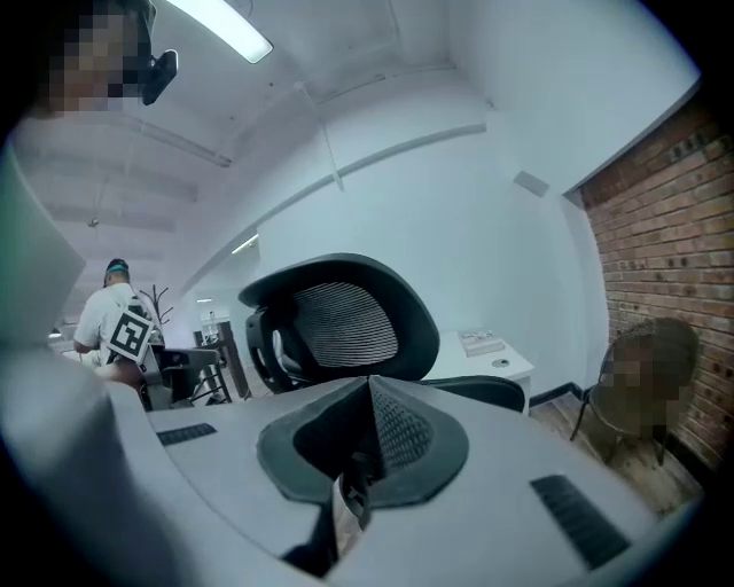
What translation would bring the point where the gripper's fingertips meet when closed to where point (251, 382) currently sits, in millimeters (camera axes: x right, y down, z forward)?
(-2299, 1729, 2709)

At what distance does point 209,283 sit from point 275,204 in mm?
3758

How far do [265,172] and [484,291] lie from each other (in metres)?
2.338

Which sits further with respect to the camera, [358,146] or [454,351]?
[358,146]

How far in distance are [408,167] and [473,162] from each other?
470 millimetres

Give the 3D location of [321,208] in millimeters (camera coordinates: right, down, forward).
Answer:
(-393, -706, 1343)

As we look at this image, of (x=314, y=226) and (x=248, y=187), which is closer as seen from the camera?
(x=314, y=226)

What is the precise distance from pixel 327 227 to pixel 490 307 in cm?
132.9

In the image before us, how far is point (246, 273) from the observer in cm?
363.3

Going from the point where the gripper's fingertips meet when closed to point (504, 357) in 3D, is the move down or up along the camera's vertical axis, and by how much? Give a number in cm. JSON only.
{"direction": "down", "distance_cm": 20.4}

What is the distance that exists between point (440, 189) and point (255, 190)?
1880 mm

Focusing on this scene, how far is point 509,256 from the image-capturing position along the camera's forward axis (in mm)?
926

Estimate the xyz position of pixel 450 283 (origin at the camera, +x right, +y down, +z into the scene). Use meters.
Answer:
(0.530, -0.055, 1.064)

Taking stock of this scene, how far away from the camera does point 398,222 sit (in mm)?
1152

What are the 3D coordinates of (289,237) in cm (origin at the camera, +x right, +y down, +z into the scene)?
(-72.3, -49.8, 146.8)

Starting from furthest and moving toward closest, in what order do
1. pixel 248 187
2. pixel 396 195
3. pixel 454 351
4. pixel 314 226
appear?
pixel 248 187, pixel 314 226, pixel 396 195, pixel 454 351

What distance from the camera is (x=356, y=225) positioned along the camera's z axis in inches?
49.39

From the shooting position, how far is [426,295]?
3.665ft

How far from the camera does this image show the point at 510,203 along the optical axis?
893mm

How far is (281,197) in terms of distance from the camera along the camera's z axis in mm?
1436

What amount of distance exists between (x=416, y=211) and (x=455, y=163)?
47.7cm

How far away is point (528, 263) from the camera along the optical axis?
88.6 cm

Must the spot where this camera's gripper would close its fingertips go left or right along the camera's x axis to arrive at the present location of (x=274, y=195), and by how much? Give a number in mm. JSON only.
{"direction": "left", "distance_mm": 923}

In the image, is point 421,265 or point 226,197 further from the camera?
point 226,197

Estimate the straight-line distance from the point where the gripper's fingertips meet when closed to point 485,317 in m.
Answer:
1.179

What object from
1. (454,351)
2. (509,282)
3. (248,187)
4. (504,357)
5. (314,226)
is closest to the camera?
(504,357)

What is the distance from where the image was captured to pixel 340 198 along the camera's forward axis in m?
1.284
